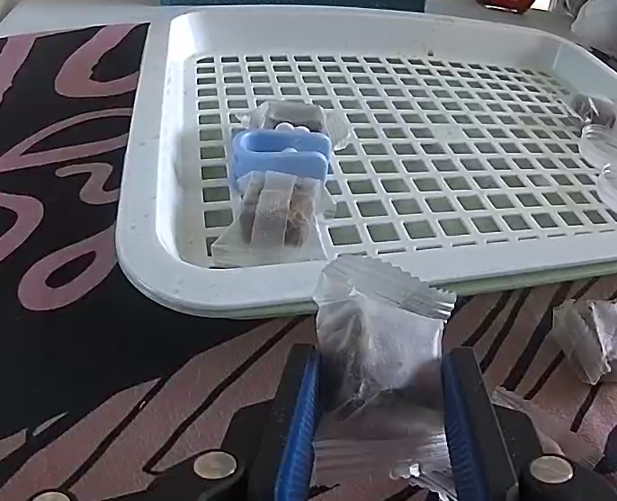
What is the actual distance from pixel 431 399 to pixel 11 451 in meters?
0.12

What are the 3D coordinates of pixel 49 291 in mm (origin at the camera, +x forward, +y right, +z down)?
(193, -98, 16)

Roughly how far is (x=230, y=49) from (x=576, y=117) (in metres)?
0.23

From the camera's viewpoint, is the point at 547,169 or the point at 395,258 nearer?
the point at 395,258

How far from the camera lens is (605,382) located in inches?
7.16

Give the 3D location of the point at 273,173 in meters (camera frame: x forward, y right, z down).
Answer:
(0.207, -0.013, -0.029)

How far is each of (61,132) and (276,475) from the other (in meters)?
0.25

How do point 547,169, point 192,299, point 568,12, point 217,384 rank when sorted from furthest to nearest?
point 568,12, point 547,169, point 217,384, point 192,299

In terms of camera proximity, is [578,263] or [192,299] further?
[578,263]

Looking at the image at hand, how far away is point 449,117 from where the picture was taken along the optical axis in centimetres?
30.2

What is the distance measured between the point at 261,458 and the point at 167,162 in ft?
0.51

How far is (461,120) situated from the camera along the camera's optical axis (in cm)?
30.2

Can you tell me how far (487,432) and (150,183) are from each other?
0.14 m

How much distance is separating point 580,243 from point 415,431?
0.11m

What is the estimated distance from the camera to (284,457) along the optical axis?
0.08 metres

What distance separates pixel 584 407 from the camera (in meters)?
0.17

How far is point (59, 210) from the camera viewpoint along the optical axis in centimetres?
22.6

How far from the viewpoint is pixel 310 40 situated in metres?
0.35

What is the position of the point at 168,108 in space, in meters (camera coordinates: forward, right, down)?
(0.240, -0.064, -0.063)

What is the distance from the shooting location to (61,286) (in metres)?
0.20

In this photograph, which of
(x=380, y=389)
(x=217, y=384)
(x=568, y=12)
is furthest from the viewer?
(x=568, y=12)

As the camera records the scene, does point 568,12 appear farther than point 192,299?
Yes

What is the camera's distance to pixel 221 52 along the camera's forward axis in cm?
33.8
